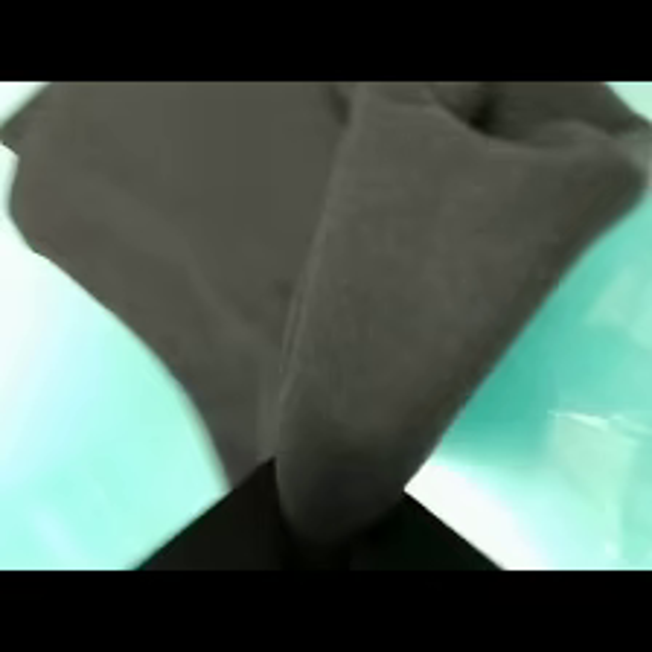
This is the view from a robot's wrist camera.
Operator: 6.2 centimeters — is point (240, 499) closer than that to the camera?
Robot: No
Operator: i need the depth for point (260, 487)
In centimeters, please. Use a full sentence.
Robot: The z-distance from the camera to point (260, 487) is 13.7 centimeters.
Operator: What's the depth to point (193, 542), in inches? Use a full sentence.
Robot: In this image, the depth of point (193, 542) is roughly 4.4 inches.
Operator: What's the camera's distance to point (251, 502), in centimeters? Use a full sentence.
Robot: The camera is separated from point (251, 502) by 12.9 centimeters.
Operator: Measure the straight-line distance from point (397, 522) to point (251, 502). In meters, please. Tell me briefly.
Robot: Straight-line distance, point (397, 522) to point (251, 502): 0.028 meters.
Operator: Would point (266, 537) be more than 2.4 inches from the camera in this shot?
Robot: Yes
